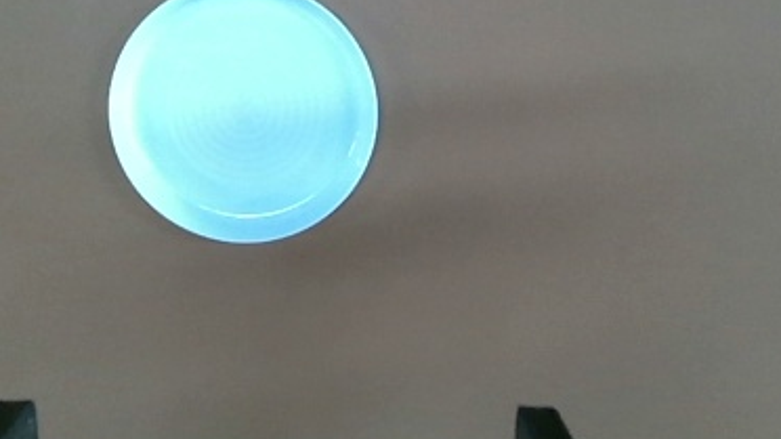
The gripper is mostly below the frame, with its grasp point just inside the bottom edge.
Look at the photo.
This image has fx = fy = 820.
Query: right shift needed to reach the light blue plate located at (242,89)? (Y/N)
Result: N
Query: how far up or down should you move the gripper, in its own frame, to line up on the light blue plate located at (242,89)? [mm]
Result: 40 up
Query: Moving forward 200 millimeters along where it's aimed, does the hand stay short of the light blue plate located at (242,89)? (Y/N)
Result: Y
